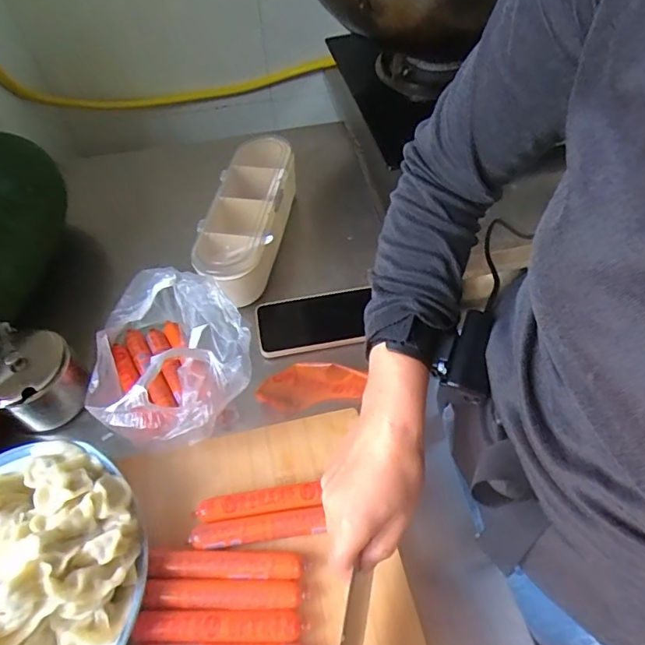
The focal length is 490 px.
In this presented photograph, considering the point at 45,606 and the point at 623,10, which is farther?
the point at 45,606

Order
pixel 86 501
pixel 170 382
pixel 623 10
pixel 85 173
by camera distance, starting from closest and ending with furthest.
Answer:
pixel 623 10, pixel 86 501, pixel 170 382, pixel 85 173

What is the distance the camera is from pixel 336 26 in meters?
1.044

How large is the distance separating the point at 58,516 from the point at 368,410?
0.282m

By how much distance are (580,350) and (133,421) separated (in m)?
0.366

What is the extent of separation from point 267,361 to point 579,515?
0.378 metres

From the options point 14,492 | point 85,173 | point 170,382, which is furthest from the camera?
point 85,173

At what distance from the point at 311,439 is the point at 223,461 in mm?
93

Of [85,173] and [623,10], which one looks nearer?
[623,10]

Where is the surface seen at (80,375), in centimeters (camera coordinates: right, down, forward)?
(-27.7, 6.1, 56.5)

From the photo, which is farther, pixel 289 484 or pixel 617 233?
pixel 289 484

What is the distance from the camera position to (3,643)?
1.188 feet

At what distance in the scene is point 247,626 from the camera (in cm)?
39.5

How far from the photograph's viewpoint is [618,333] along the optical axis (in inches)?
8.90

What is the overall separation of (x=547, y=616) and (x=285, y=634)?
0.205 meters

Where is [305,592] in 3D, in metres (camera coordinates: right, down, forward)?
(-0.014, 0.231, 0.423)

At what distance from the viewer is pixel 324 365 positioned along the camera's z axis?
1.835 ft

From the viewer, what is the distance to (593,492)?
10.68 inches

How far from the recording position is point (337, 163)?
35.35 inches

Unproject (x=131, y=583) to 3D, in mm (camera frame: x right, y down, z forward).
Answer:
(-158, 215, 408)

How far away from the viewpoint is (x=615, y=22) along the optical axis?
0.205 metres

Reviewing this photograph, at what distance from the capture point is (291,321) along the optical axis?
89.3 cm

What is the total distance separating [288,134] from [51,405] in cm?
56.8
